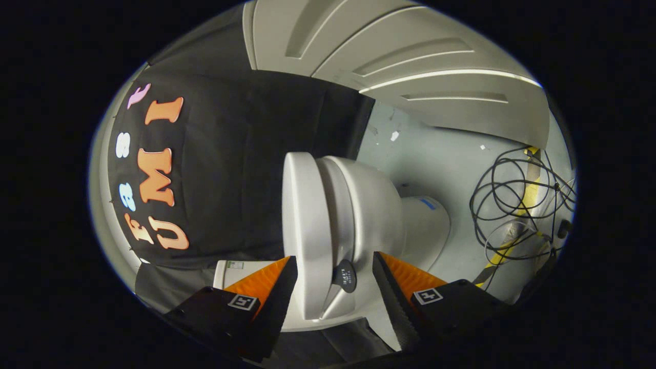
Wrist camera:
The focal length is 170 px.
measured depth of the surface at 284,145 (m): 1.045
the surface at 312,141 distance from viewpoint (m): 1.128
nearer the camera, the surface at 226,211 or the surface at 388,87: surface at 388,87
distance from the surface at 384,95 to the surface at 312,141 (m): 0.868
measured depth of the surface at 278,193 (m): 1.181
which farther the surface at 274,135 or the surface at 384,95: surface at 274,135
the surface at 388,87 → the surface at 274,135 length (m): 0.887
